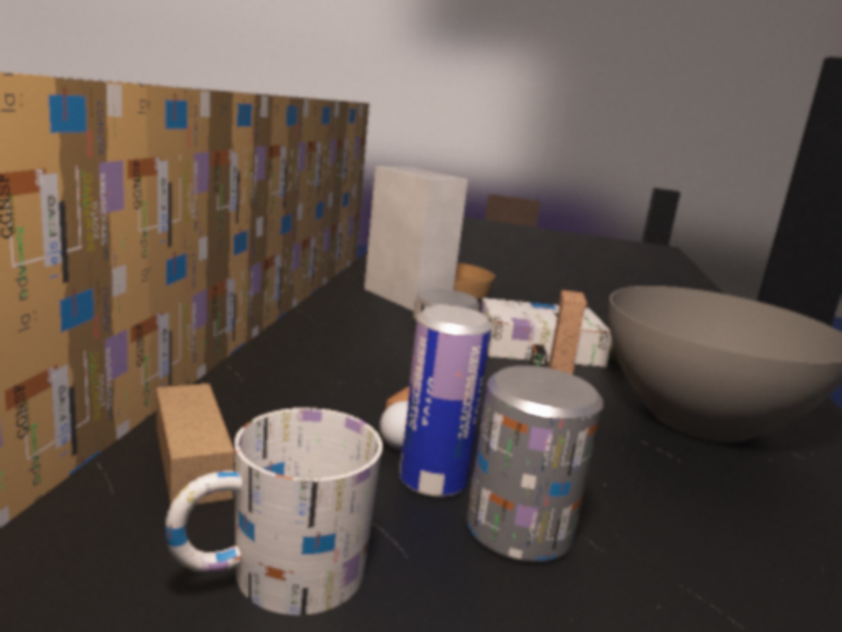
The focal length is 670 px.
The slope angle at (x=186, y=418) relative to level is 0°.
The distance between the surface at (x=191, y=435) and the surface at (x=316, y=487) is 16.0 centimeters.
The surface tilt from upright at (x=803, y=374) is 7°.
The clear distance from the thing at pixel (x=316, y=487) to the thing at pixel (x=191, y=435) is 4.7 centimeters.
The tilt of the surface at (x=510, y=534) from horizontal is 90°.
